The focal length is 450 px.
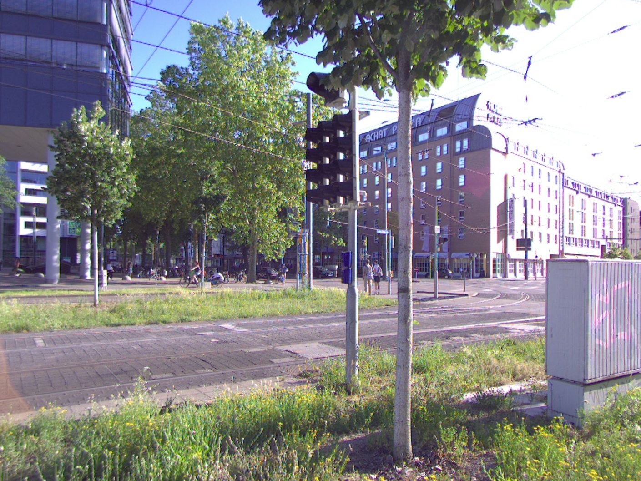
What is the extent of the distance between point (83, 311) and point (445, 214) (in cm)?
6985

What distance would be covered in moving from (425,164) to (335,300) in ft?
216

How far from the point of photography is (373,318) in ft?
43.7

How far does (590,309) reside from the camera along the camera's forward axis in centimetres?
421

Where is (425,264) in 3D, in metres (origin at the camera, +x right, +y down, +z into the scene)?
(18.32, 4.07, 79.75)

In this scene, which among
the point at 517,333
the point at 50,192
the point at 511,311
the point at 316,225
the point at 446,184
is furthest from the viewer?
the point at 446,184

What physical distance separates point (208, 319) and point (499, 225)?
6857 centimetres

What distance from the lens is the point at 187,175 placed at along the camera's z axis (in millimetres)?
31268

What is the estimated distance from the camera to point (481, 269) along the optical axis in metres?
72.0

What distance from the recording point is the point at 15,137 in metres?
31.4

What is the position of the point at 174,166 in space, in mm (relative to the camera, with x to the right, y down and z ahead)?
(-11428, -5562, 34606)

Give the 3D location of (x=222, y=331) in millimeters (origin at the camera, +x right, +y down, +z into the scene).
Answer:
(-2313, 2035, 10335)

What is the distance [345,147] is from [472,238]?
70.8 m

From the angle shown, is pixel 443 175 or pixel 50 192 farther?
pixel 443 175

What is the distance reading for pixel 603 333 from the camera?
4335mm

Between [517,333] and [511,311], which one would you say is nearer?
[517,333]

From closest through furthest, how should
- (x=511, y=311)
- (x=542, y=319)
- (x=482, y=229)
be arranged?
1. (x=542, y=319)
2. (x=511, y=311)
3. (x=482, y=229)

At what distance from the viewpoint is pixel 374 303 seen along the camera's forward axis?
17.8 meters

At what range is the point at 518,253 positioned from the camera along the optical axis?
76910 mm

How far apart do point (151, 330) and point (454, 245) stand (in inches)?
2742

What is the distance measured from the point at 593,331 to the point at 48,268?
1252 inches

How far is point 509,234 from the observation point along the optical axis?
7592 centimetres

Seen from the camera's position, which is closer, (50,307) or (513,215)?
(50,307)
